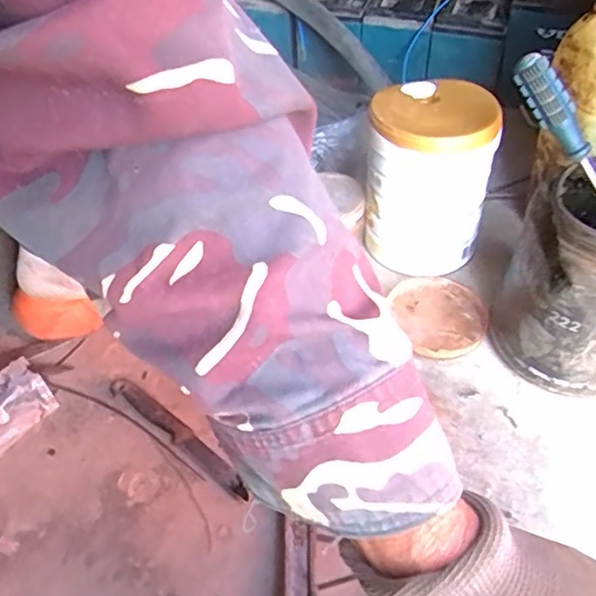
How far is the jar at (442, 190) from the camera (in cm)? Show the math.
Endpoints: (434, 79), (433, 276)
True size ≈ 21.1 cm
Size in the image = √((434 − 433)² + (276 − 79)²) = 197 px
Focal length ≈ 610 px
Distance from the camera = focal length × true size ÷ size in the image = 610 × 21.1 ÷ 197 = 65.3 cm
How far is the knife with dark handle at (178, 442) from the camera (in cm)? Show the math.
Endpoints: (114, 379), (249, 496)
True size ≈ 15.7 cm
Size in the image = √((249 − 114)² + (496 − 379)²) = 179 px
Distance from the camera = focal length × true size ÷ size in the image = 610 × 15.7 ÷ 179 = 53.5 cm
